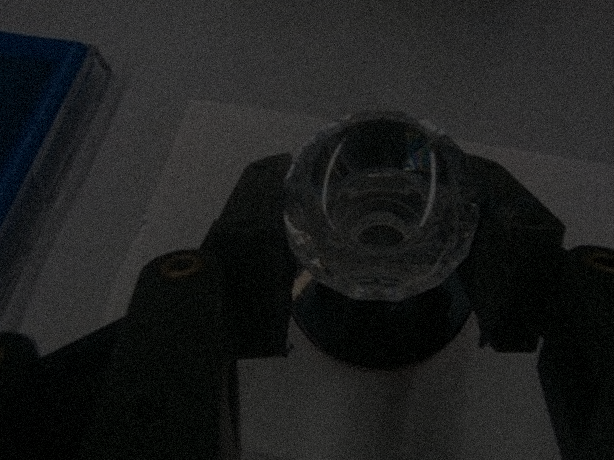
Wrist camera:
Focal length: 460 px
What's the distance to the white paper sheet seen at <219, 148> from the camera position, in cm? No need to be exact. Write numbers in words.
sixteen centimetres

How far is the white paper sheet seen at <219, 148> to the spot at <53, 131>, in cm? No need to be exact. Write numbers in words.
five centimetres

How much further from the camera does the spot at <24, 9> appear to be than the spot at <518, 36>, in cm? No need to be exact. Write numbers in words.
three centimetres

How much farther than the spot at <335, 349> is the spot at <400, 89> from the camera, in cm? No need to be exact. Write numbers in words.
five centimetres

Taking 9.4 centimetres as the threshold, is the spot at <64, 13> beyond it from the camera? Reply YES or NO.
YES

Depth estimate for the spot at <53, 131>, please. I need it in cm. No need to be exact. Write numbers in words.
fifteen centimetres

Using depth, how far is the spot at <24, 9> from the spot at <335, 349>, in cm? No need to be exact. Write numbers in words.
nineteen centimetres

